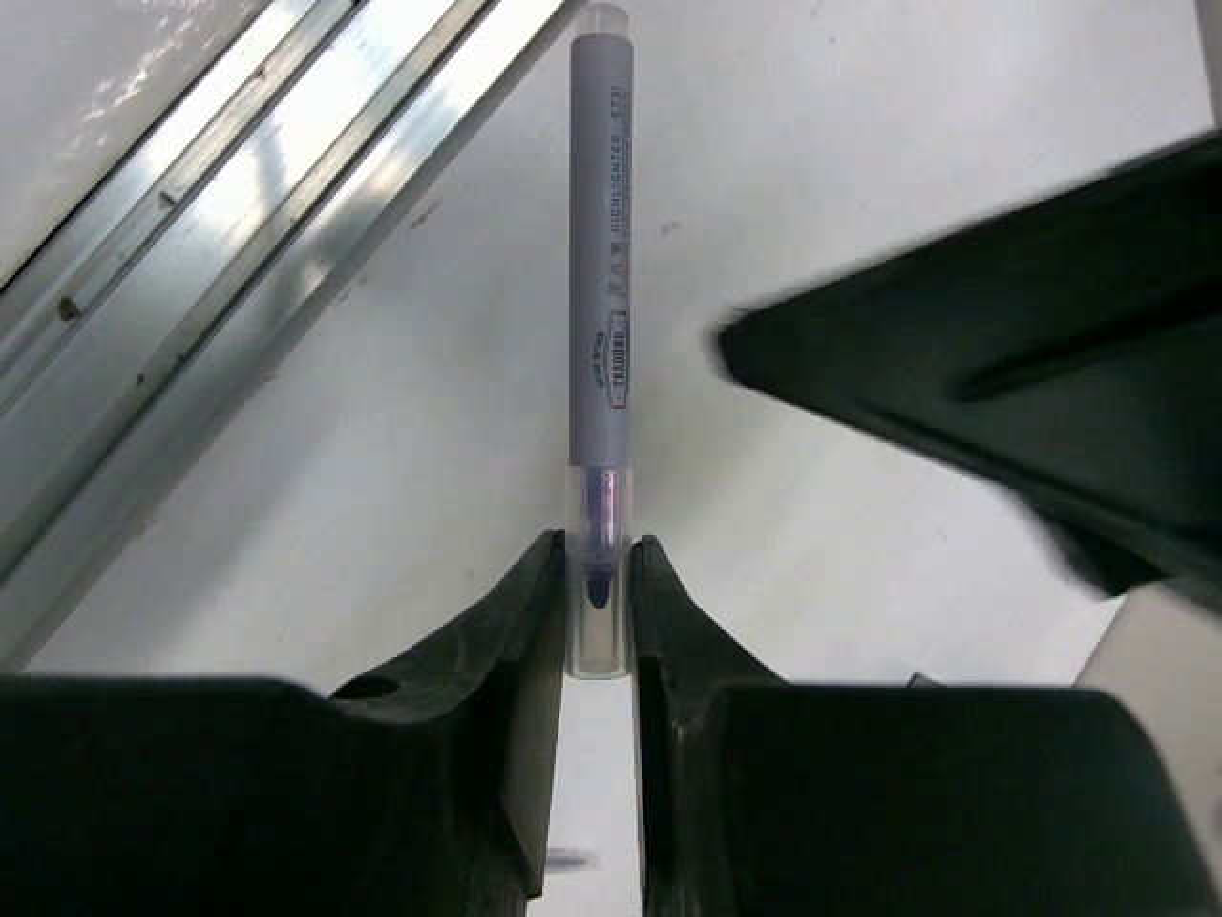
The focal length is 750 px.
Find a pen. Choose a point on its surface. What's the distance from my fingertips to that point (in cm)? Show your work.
Where the fingertips would meet: pixel (598, 549), depth ≈ 14.9 cm
Pen: pixel (600, 58), depth ≈ 13.1 cm
Forward = object depth − fingertip depth = 13.1 − 14.9 = -1.8 cm
Right of the fingertips ≈ 0.1 cm
Down from the fingertips ≈ -8.8 cm
Total distance = √(forward² + right² + down²) = √((-1.8)² + 0.1² + (-8.8)²) = 9.0 cm
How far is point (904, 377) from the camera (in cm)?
11.5
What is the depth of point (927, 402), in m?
0.115
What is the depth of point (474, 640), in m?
0.090
